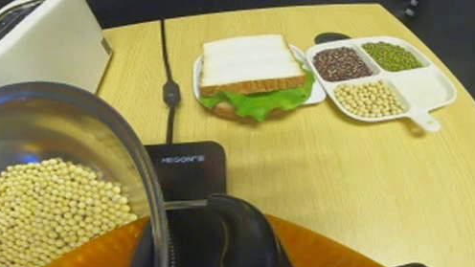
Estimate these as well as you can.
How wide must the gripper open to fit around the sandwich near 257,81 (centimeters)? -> I'd say 10.6 centimeters.
